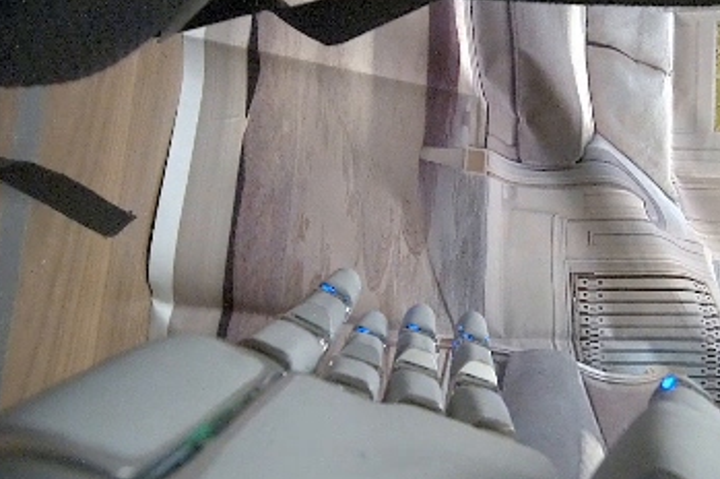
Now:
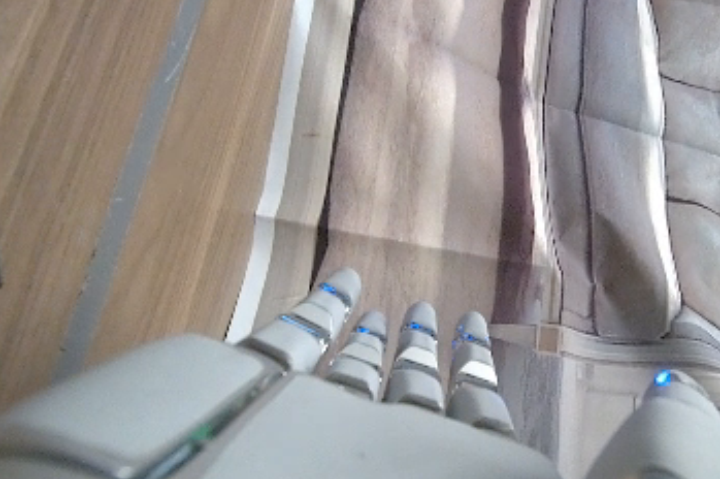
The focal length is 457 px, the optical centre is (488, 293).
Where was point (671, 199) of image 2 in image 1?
[591, 42]
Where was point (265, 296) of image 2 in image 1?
[203, 115]
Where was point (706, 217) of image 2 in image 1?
[622, 62]
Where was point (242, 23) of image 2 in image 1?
out of view
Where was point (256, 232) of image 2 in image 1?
[186, 54]
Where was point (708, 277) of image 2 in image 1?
[621, 116]
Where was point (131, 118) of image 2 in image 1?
out of view
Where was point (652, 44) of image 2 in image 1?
out of view
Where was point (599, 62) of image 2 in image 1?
out of view
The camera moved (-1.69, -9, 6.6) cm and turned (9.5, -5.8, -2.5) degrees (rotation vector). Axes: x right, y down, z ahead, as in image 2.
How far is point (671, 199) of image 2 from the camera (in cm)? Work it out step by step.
Same point in image 1: (591, 42)
Lens distortion: small, but non-square pixels can throw off triangulation
Depth by eye ≈ 57.7 cm
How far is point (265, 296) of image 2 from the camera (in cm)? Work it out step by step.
Same point in image 1: (203, 115)
Lens distortion: small, but non-square pixels can throw off triangulation
Depth by eye ≈ 39.9 cm
